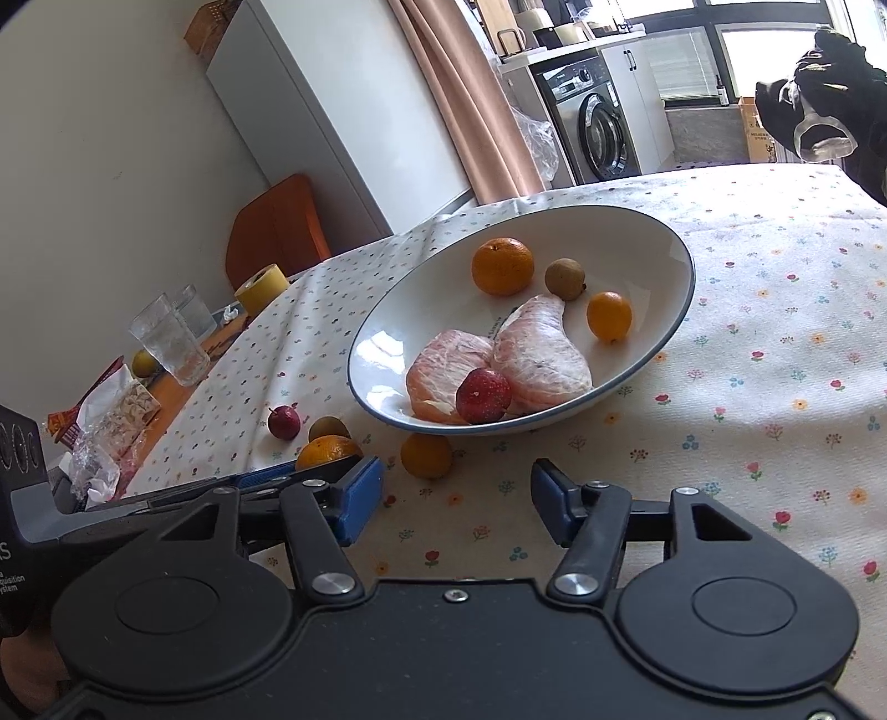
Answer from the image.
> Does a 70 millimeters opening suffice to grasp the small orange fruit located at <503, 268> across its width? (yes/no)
Yes
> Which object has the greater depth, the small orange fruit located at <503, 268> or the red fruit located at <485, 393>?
small orange fruit
